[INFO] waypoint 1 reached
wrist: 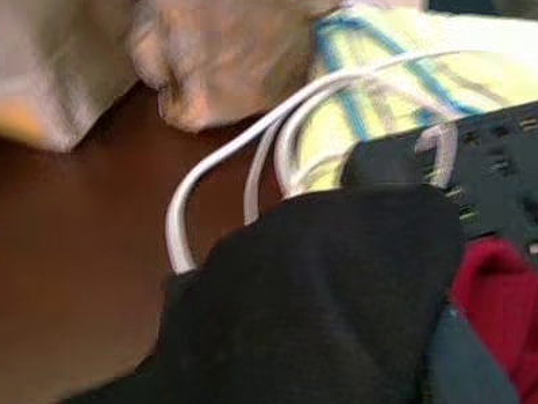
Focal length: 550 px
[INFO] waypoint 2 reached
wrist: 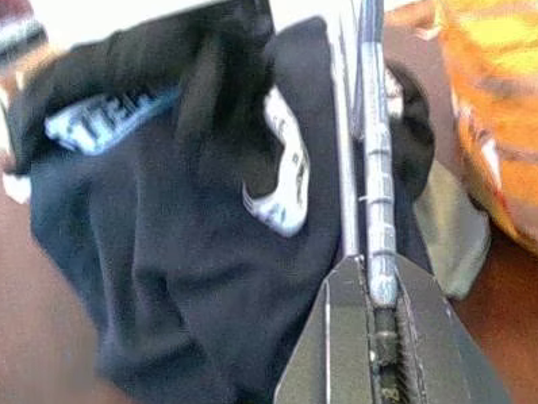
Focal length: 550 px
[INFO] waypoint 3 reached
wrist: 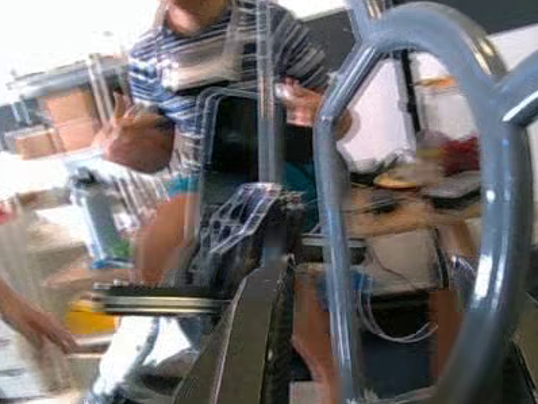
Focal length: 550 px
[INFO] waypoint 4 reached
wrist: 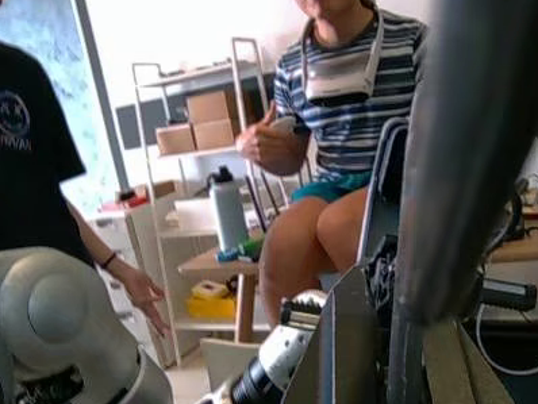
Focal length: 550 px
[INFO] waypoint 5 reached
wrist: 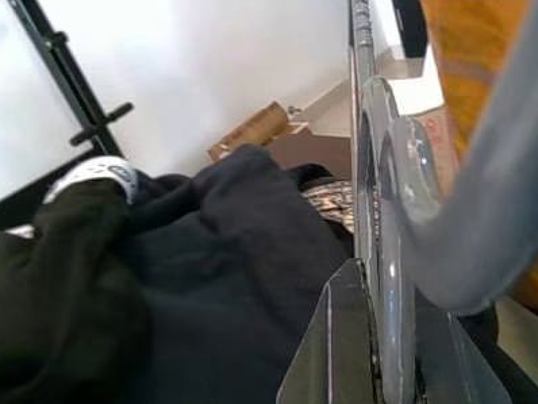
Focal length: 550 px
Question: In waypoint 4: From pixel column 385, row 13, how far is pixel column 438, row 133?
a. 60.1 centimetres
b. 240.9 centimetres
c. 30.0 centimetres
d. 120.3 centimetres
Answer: d. 120.3 centimetres

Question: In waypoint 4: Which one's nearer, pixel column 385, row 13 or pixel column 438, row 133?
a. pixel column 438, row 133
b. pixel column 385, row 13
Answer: a. pixel column 438, row 133

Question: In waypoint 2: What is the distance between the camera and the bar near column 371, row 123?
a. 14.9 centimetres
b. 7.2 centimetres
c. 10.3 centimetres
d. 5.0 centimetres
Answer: c. 10.3 centimetres

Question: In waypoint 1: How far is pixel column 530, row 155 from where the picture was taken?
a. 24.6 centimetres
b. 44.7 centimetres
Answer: a. 24.6 centimetres

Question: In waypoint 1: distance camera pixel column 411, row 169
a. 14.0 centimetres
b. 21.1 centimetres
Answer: b. 21.1 centimetres

